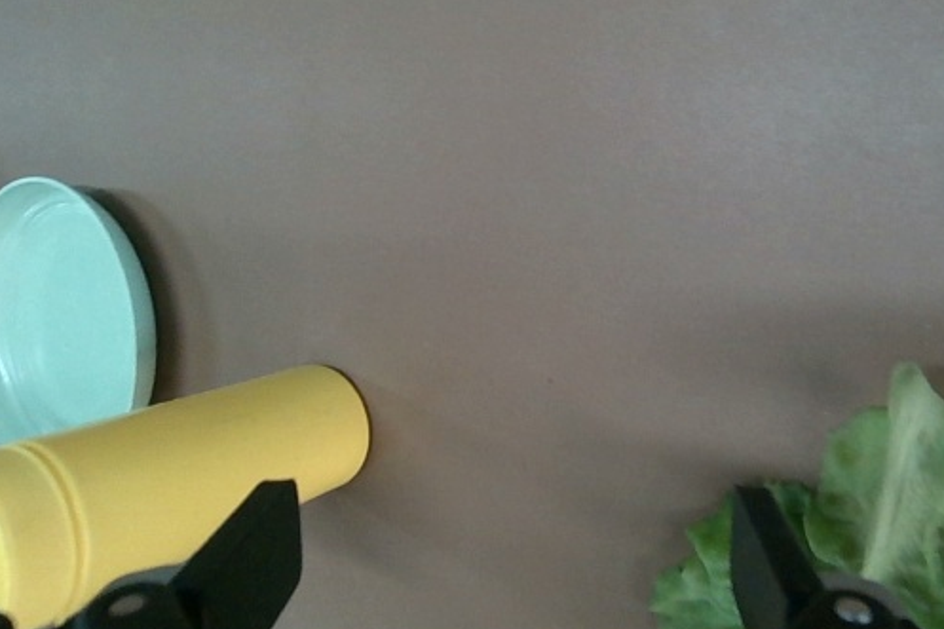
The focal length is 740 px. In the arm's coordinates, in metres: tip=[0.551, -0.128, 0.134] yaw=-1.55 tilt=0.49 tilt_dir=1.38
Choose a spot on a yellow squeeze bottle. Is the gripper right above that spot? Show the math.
Yellow squeeze bottle: pixel (69, 512)
Going straight down, the gripper lands at: (702, 380)
Offset right in the picture ≈ -0.172 m
Offset up in the picture ≈ -0.030 m
Picture right, in the arm's axes = (cos(yaw), sin(yaw)) = (cos(-1.55), sin(-1.55)) = (0.021, -1.000)
Picture up, in the arm's axes = (-sin(yaw), cos(yaw)) = (1.000, 0.021)
Move = offset right × picture right + offset up × picture up = -0.172 × (0.021, -1.000) + (-0.030) × (1.000, 0.021) = (-0.034, 0.171) m
Target = tip + move = (0.551, -0.128) + (-0.034, 0.171) = (0.517, 0.043) m
Length of the move = √((-0.034)² + 0.171²) = 0.174 m
Lined up (within 0.02 m)? 0.174 ≥ 0.02, so no
